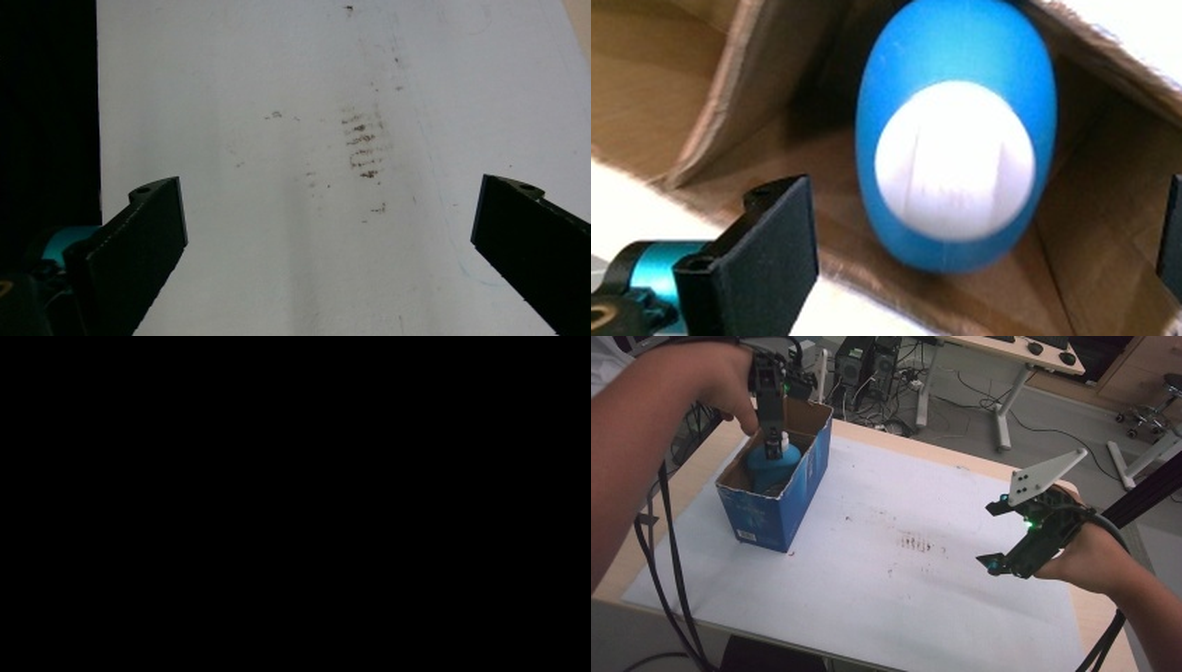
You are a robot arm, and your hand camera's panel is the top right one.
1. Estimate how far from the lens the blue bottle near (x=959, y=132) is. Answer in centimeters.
Approximately 8.8 centimeters
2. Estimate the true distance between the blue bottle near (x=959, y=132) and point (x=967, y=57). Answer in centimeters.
Approximately 2.6 centimeters
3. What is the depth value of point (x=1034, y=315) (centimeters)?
Approximately 16.4 centimeters
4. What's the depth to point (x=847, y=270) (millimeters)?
Approximately 141 millimeters
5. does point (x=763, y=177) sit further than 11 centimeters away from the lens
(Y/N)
Y
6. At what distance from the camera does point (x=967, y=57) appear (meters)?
Approximately 0.106 meters
